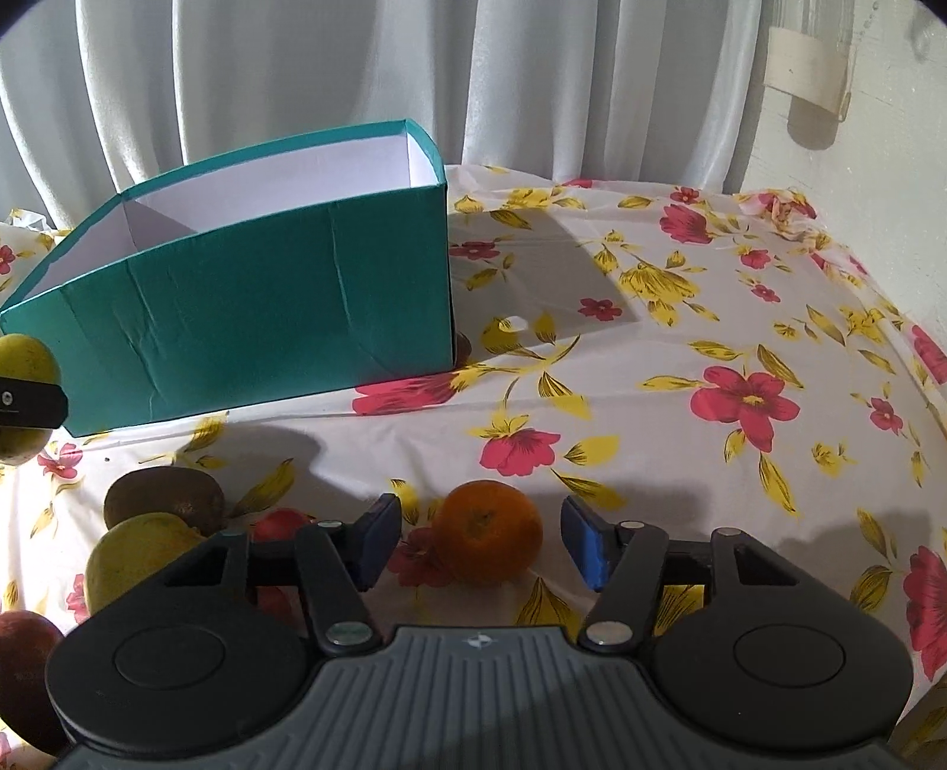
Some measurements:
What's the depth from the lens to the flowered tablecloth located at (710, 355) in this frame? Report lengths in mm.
Roughly 267 millimetres.
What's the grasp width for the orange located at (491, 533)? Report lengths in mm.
Roughly 39 millimetres.
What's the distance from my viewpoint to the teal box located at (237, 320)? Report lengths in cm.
Roughly 19.2 centimetres.
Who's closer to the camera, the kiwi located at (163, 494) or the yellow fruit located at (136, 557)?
The yellow fruit.
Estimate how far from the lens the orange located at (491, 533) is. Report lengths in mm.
Roughly 146 millimetres.
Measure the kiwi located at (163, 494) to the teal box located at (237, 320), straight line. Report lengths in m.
Roughly 0.091 metres.
